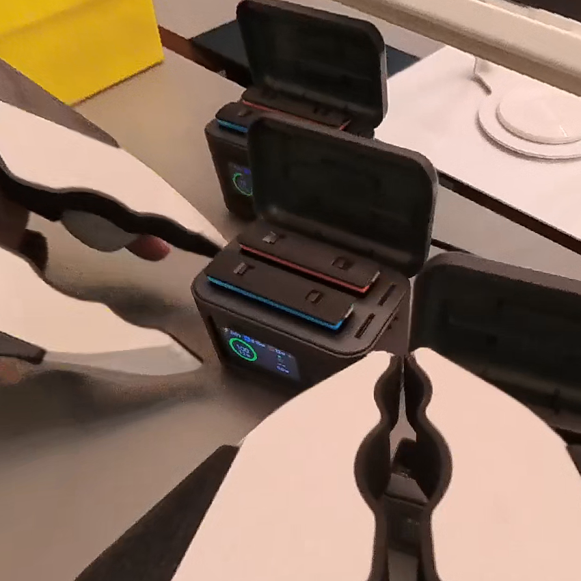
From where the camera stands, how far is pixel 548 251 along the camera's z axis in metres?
0.28

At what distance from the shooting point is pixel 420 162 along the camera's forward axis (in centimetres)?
19.0

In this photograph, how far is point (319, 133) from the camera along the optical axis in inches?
8.22

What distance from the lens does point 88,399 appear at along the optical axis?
25.1cm

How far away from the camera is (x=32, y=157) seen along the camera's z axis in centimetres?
22.4

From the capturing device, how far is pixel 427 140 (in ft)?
1.17

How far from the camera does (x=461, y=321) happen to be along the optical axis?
0.17 metres

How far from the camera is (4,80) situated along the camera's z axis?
0.755 ft

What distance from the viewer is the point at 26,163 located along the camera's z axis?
0.22 m
